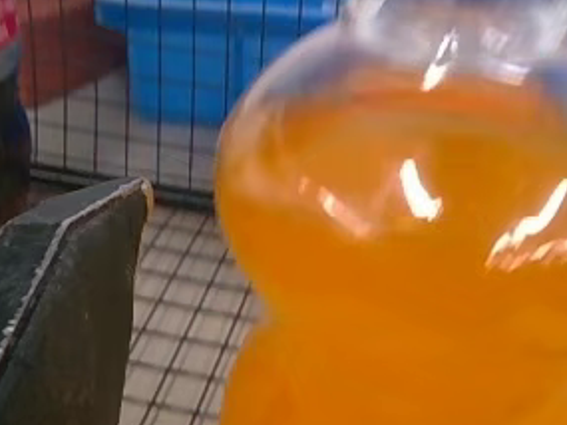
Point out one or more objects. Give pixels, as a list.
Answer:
- orange soda bottle [454,243]

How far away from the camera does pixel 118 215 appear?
0.300 feet

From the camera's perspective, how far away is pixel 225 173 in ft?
0.303

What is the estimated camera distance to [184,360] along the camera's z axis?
23.4 centimetres

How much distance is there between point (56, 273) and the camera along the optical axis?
7.3cm

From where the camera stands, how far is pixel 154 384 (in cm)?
22.7

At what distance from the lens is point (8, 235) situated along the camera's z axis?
7.8cm

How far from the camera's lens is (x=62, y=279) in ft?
0.241
